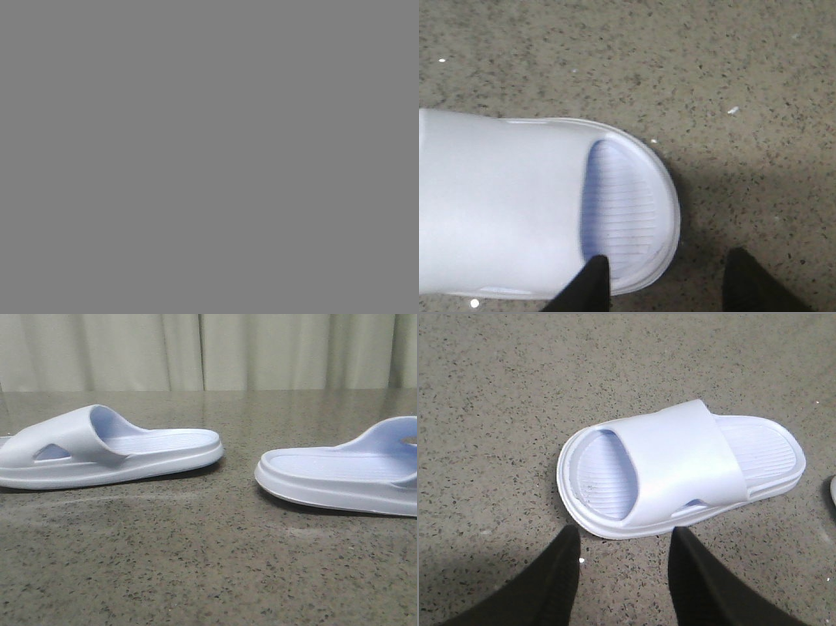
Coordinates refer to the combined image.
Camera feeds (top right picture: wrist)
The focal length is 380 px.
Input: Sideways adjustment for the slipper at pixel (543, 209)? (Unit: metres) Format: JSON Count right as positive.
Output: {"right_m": -0.058}
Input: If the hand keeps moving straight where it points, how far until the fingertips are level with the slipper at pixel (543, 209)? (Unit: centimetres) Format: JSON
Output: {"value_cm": 6.2}
